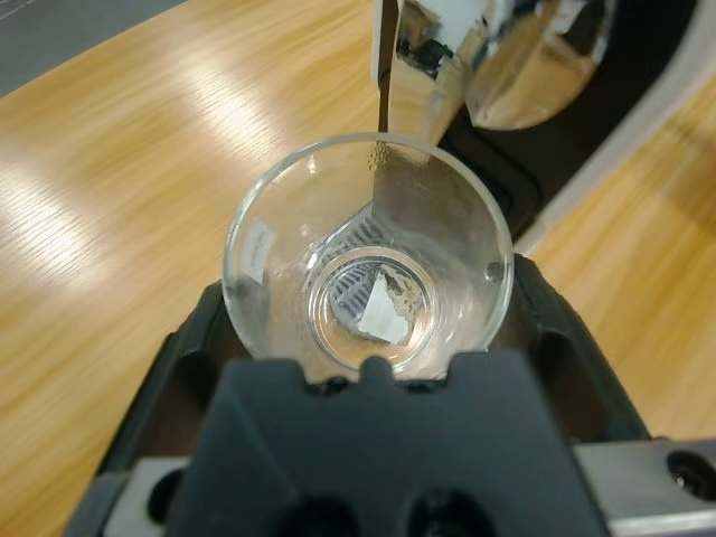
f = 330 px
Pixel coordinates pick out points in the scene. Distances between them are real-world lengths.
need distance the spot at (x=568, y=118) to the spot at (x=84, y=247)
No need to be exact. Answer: It comes to 30 centimeters.
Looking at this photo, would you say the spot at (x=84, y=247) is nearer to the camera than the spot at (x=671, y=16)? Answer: no
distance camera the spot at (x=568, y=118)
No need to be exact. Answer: Approximately 9 centimeters.
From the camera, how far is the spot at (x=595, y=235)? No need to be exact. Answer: About 26 centimeters.
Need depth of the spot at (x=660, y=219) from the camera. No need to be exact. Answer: 27 centimeters or so.
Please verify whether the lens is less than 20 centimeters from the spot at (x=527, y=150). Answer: yes
